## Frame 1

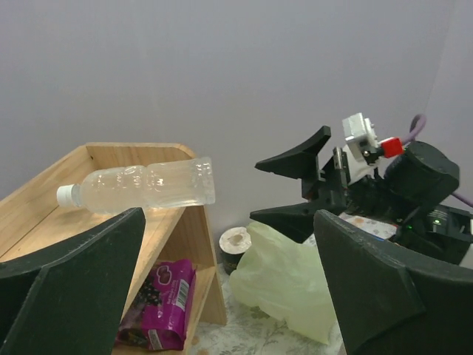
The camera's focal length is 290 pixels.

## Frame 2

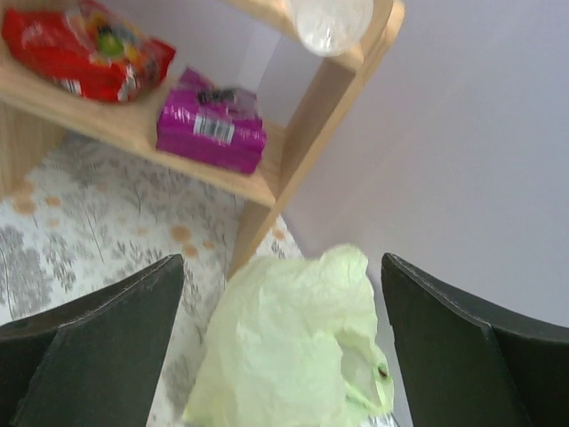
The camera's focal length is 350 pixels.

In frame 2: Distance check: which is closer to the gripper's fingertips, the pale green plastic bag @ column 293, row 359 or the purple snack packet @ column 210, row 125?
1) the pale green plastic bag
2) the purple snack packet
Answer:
1)
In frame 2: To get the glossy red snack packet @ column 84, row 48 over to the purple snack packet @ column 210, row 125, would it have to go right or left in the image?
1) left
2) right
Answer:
2)
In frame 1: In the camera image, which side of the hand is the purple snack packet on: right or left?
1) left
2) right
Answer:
1)
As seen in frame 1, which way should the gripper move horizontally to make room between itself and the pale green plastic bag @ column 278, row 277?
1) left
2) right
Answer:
1)
